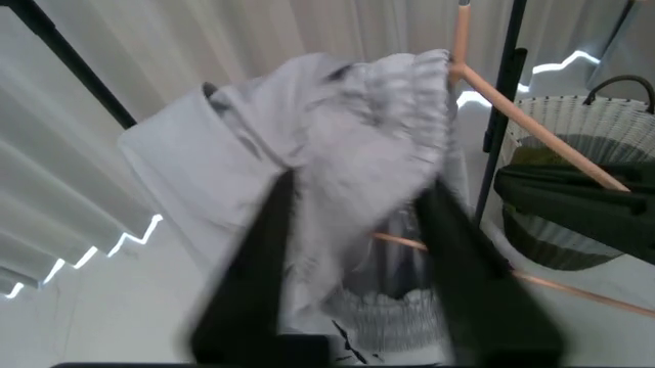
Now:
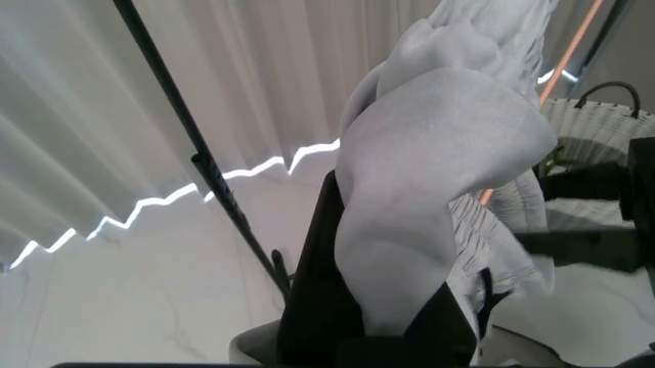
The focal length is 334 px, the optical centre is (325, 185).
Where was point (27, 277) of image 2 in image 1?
[58, 291]
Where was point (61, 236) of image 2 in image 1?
[85, 253]
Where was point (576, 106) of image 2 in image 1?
[585, 103]
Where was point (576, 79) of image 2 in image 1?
[598, 61]
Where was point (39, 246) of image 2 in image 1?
[66, 263]
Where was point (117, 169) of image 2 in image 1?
[129, 188]
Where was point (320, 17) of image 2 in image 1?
[311, 28]
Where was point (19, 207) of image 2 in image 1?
[45, 229]
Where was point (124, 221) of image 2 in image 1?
[141, 237]
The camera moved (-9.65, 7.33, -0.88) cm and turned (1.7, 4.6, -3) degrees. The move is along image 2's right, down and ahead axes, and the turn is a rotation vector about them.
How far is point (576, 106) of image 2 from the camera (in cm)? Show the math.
In image 1: (585, 103)
Lens distortion: small
Without the rotation = (585, 103) rotated by (-1.7, -4.6, 3) degrees = (546, 130)
Parallax in x = 546 - 576 = -30 px
Pixels from centre = 546 - 325 = 221 px
Depth = (focal length * move right - pixels from centre * move ahead) / parallax = (334 * (-9.65) - 221 * (-0.88)) / (-30) = (-3223.1 - (-194.48)) / (-30) = -3028.62 / (-30) = 101.0 cm
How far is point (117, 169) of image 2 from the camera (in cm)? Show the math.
In image 1: (129, 188)
Lens distortion: small
Without the rotation = (129, 188) rotated by (-1.7, -4.6, 3) degrees = (91, 187)
Parallax in x = 91 - 117 = -26 px
Pixels from centre = 91 - 325 = -234 px
Depth = (focal length * move right - pixels from centre * move ahead) / parallax = (334 * (-9.65) - (-234) * (-0.88)) / (-26) = (-3223.1 - 205.92) / (-26) = -3429.02 / (-26) = 131.9 cm
